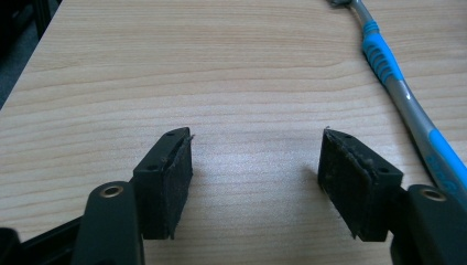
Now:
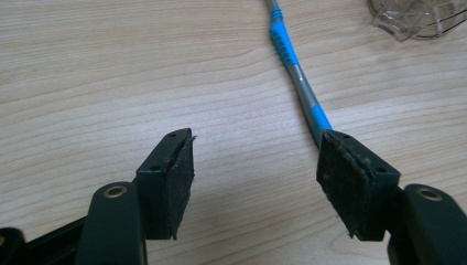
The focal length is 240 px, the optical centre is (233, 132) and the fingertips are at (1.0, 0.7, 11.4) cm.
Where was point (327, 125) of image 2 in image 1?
[455, 157]
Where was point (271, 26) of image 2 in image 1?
[364, 39]
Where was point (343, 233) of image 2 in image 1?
out of view
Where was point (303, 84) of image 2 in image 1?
[412, 104]
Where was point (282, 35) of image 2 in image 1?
[382, 47]
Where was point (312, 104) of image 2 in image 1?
[427, 129]
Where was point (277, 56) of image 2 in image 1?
[370, 72]
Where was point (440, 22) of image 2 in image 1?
out of view
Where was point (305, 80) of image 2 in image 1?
[414, 99]
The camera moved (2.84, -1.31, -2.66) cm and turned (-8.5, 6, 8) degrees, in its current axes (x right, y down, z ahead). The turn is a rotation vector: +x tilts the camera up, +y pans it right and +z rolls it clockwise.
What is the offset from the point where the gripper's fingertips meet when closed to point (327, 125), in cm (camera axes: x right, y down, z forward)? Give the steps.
In image 1: (455, 157)
Lens distortion: small
With the camera's turn undone = (455, 157) rotated by (8.5, -6, -8) degrees = (412, 94)
Parallax in x = 412 - 327 = 85 px
Pixels from centre = 412 - 233 = 179 px
Depth = (focal length * move right - pixels from centre * move ahead) / parallax = (240 * 2.84 - 179 * (-2.66)) / 85 = (681.6 - (-476.14)) / 85 = 1157.74 / 85 = 13.6 cm
Right of the camera = (x - centre x) * depth / focal length = (327 - 233) * 13.6 / 240 = 5.3 cm
Down from the camera = (y - centre y) * depth / focal length = (125 - 132) * 13.6 / 240 = -0.4 cm
Offset = (right, down, depth) - fingertips = (5.3, -0.4, 13.6) - (1.0, 0.7, 11.4) = (4.3, -1.1, 2.2) cm
If I closed now, would that point be between the fingertips? no
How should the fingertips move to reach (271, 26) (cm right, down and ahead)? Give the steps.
In image 1: (364, 39)
Lens distortion: small
With the camera's turn undone = (364, 39) rotated by (8.5, -6, -8) degrees = (325, -15)
Parallax in x = 325 - 271 = 54 px
Pixels from centre = 325 - 233 = 92 px
Depth = (focal length * move right - pixels from centre * move ahead) / parallax = (240 * 2.84 - 92 * (-2.66)) / 54 = (681.6 - (-244.72)) / 54 = 926.32 / 54 = 17.2 cm
Right of the camera = (x - centre x) * depth / focal length = (271 - 233) * 17.2 / 240 = 2.7 cm
Down from the camera = (y - centre y) * depth / focal length = (26 - 132) * 17.2 / 240 = -7.6 cm
Offset = (right, down, depth) - fingertips = (2.7, -7.6, 17.2) - (1.0, 0.7, 11.4) = (1.7, -8.3, 5.8) cm
If I closed now, would that point be between the fingertips? no
